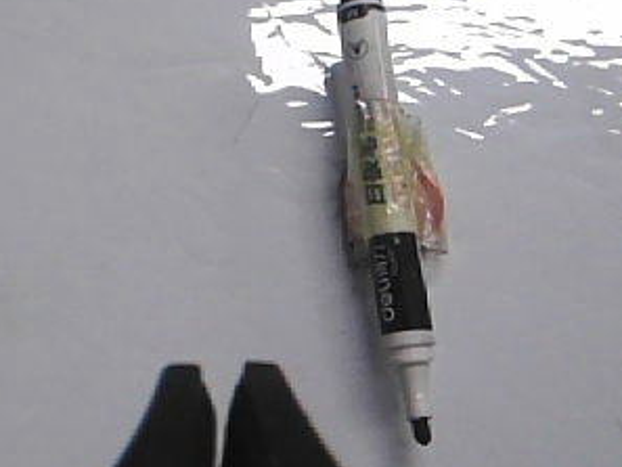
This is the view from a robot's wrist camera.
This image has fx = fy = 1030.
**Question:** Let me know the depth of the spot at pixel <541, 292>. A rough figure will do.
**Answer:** 0.32 metres

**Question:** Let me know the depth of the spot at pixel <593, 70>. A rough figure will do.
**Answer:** 0.35 metres

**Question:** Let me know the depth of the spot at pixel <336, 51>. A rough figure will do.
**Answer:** 0.35 metres

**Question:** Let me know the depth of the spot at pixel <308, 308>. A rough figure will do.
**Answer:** 0.32 metres

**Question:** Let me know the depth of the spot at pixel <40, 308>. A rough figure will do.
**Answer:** 0.31 metres

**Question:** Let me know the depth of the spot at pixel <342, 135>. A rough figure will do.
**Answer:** 0.34 metres

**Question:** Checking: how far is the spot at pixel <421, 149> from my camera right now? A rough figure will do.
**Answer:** 0.33 metres

